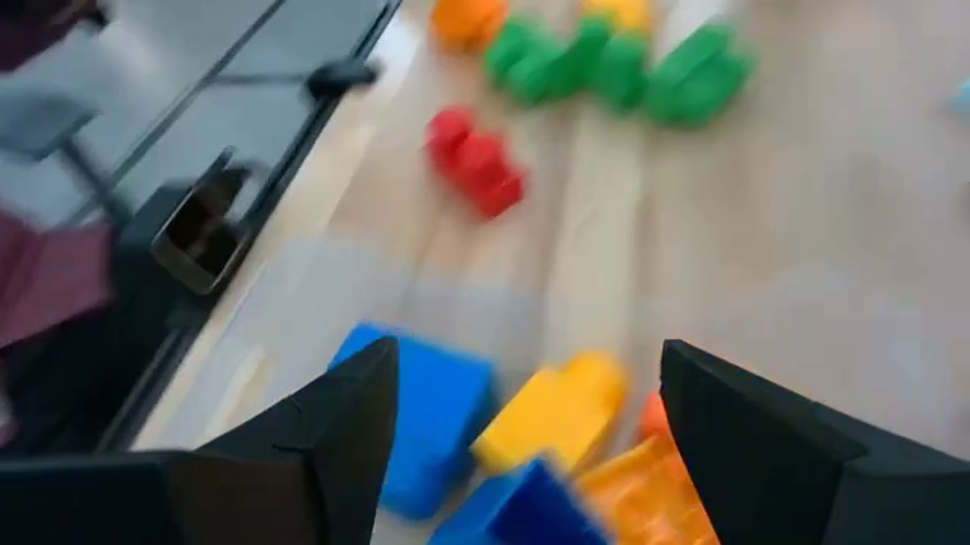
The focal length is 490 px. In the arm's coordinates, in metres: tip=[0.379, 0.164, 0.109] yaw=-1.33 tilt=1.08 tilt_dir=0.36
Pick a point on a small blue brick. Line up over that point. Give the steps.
Small blue brick: at (446, 394)
Where the gripper would land: (561, 462)
Gap right in the picture ≈ -0.040 m
Gap up in the picture ≈ 0.026 m
Picture right, in the arm's axes = (cos(yaw), sin(yaw)) = (cos(-1.33), sin(-1.33)) = (0.238, -0.971)
Picture up, in the arm's axes = (-sin(yaw), cos(yaw)) = (0.971, 0.238)
Move = gap right · picture right + gap up · picture up = -0.040 · (0.238, -0.971) + 0.026 · (0.971, 0.238) = (0.016, 0.045) m
New position = tip + move = (0.379, 0.164) + (0.016, 0.045) = (0.395, 0.209) m
Distance to move = √(0.016² + 0.045²) = 0.048 m
Lined up to begin with (within 0.02 m)? 0.048 ≥ 0.02, so no
